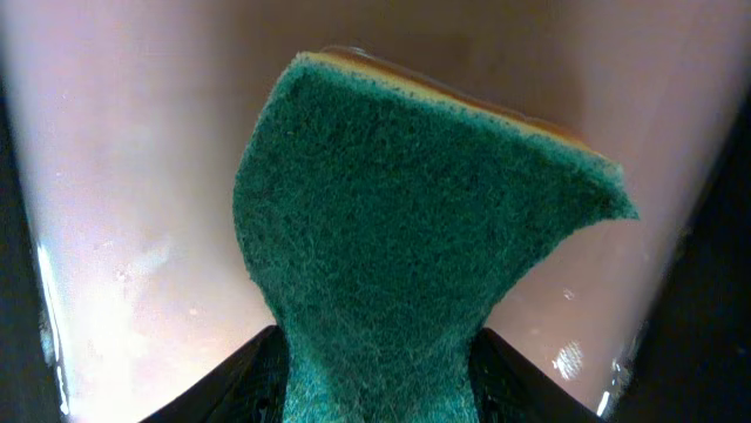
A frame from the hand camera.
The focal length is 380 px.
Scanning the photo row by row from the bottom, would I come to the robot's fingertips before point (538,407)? no
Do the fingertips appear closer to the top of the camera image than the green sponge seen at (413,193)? no
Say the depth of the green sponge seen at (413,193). roughly 6.8 cm
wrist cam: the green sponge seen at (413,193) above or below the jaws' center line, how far up 4.5 cm
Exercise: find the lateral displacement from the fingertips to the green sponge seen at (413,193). right 0.7 cm
